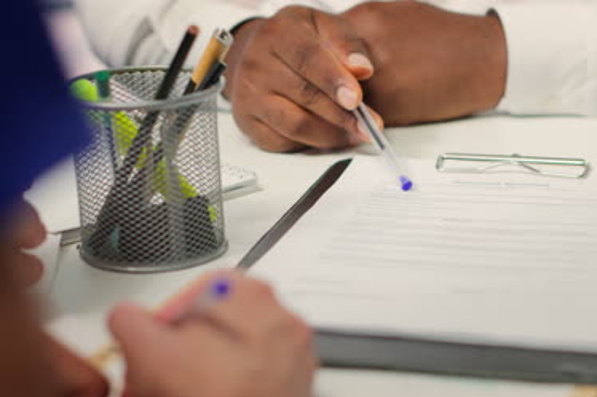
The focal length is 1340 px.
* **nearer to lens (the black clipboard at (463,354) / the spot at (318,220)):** the black clipboard at (463,354)
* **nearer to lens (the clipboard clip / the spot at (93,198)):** the spot at (93,198)
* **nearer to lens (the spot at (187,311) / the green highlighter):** the spot at (187,311)
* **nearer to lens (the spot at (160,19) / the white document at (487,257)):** the white document at (487,257)
